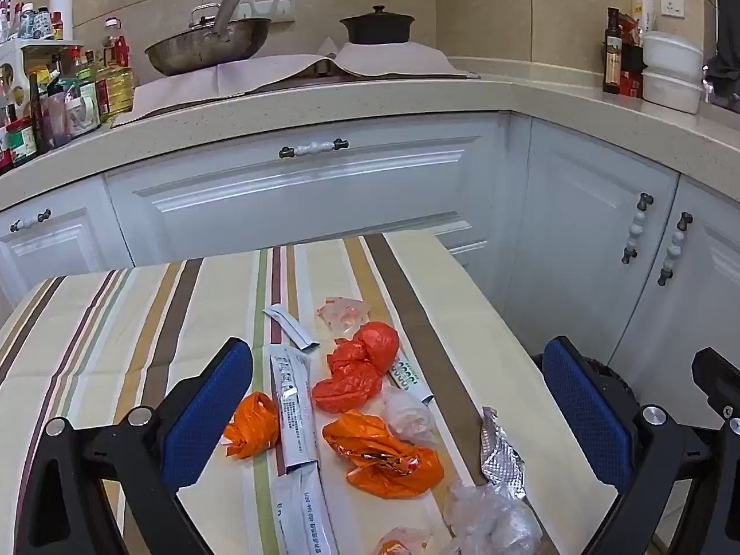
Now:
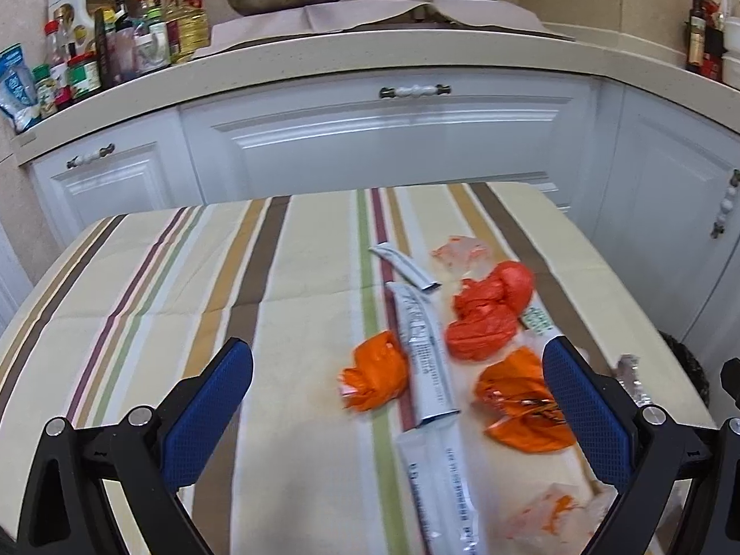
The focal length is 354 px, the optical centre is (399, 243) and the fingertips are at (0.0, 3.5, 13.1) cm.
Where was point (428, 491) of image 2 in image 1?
[291, 527]
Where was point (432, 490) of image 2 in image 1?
[295, 526]
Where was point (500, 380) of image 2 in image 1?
[339, 437]
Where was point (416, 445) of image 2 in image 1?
[285, 488]
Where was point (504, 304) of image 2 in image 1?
[367, 363]
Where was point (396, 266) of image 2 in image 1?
[283, 327]
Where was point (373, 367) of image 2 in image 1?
[245, 423]
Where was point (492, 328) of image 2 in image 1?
[350, 387]
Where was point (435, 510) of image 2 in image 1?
[298, 543]
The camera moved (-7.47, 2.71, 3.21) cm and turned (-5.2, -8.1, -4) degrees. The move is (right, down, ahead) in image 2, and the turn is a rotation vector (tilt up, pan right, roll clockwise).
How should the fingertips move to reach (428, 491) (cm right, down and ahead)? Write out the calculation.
In image 1: (291, 527)
Lens distortion: too large to triangulate
Depth: about 16.0 cm
Right of the camera: about 1.6 cm
Down from the camera: about 13.7 cm
Offset = (right, down, depth) - fingertips = (1.6, 13.7, 16.0) - (0.0, 3.5, 13.1) = (1.6, 10.2, 2.9) cm
Between the fingers? no
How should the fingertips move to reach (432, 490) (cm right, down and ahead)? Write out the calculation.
In image 1: (295, 526)
Lens distortion: too large to triangulate
Depth: about 16.0 cm
Right of the camera: about 1.8 cm
Down from the camera: about 13.7 cm
Offset = (right, down, depth) - fingertips = (1.8, 13.7, 16.0) - (0.0, 3.5, 13.1) = (1.8, 10.2, 2.9) cm
Between the fingers? no
